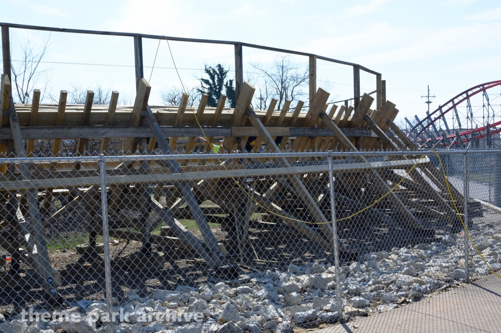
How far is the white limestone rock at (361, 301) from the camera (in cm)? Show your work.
Endpoints: (350, 301), (369, 302)
Real span ≈ 21.2 cm
Span in the image = sqrt((369 - 350)^2 + (302 - 301)^2) = 19 px
Focal length ≈ 420 px
Depth = focal length * real span / span in the image = 420 * 21.2 / 19 = 468.6 cm
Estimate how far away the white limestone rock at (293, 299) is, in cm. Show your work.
Endpoints: (283, 298), (301, 298)
Real span ≈ 21.2 cm
Span in the image = 301 - 283 = 18 px
Depth = focal length * real span / span in the image = 420 * 21.2 / 18 = 494.7 cm
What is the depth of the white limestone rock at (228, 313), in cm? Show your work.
Endpoints: (218, 316), (239, 316)
Real span ≈ 20.9 cm
Span in the image = 239 - 218 = 21 px
Depth = focal length * real span / span in the image = 420 * 20.9 / 21 = 418.0 cm
